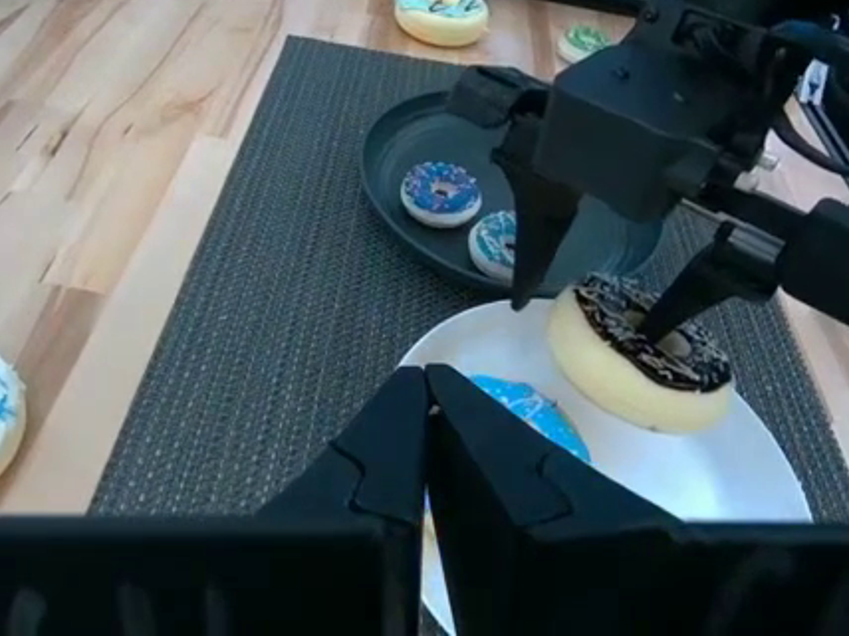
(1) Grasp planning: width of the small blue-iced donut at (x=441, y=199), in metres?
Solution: 0.050 meters
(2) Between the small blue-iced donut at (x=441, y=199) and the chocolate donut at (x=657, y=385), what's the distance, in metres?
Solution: 0.184 meters
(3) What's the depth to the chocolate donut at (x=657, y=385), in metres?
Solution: 0.247 meters
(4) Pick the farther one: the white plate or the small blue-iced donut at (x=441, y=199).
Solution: The small blue-iced donut
